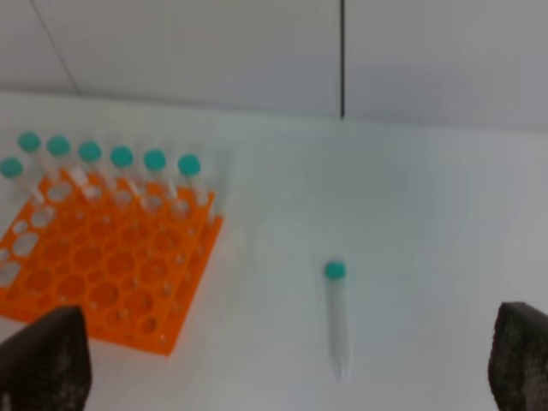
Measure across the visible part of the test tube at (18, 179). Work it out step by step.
Actual size ≈ 5.6 cm
Edge pixels: (5, 159), (36, 205)
Size in pixels = √((36 - 5)² + (205 - 159)²) = 55 px
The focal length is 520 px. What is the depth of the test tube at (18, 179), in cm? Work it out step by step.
Depth = focal length · actual size / size in pixels = 520 · 5.6 / 55 = 52.9 cm
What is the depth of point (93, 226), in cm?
54.4
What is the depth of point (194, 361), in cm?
49.7
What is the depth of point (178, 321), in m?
0.515
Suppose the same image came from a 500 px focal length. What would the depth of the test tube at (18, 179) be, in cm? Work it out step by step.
Depth = focal length · actual size / size in pixels = 500 · 5.6 / 55 = 50.9 cm
